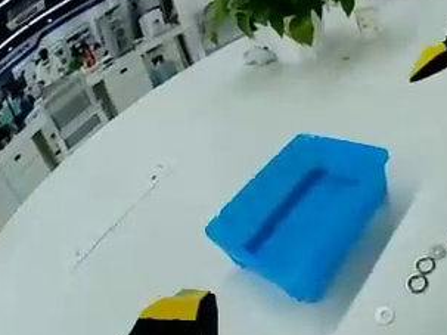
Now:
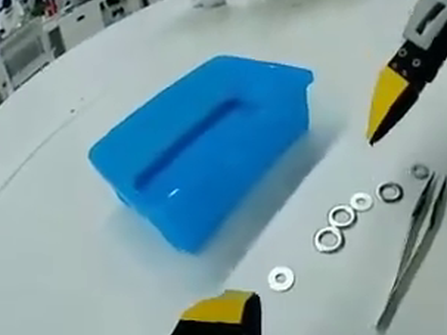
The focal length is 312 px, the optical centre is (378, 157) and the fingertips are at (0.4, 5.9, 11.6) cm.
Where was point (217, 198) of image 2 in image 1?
[330, 260]
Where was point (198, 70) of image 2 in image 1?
[285, 149]
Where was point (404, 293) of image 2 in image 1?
out of view
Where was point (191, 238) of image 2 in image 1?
[310, 290]
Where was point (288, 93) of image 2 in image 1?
[368, 166]
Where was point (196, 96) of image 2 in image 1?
[287, 171]
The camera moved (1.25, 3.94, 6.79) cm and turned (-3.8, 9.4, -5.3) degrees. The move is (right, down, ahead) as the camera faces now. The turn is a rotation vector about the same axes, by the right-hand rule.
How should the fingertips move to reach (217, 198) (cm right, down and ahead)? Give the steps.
Match in image 1: (330, 260)
Lens distortion: too large to triangulate
Estimated depth ≈ 17.9 cm
Right of the camera ≈ -10.2 cm
Down from the camera ≈ 2.6 cm
Offset = (right, down, depth) − fingertips = (-10.2, 2.6, 17.9) − (0.4, 5.9, 11.6) = (-10.6, -3.3, 6.3) cm
Between the fingers? no
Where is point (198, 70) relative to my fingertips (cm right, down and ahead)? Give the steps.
Match in image 1: (285, 149)
Lens distortion: too large to triangulate
Estimated depth ≈ 24.9 cm
Right of the camera ≈ -16.8 cm
Down from the camera ≈ -8.1 cm
Offset = (right, down, depth) − fingertips = (-16.8, -8.1, 24.9) − (0.4, 5.9, 11.6) = (-17.2, -14.0, 13.3) cm
Between the fingers? no
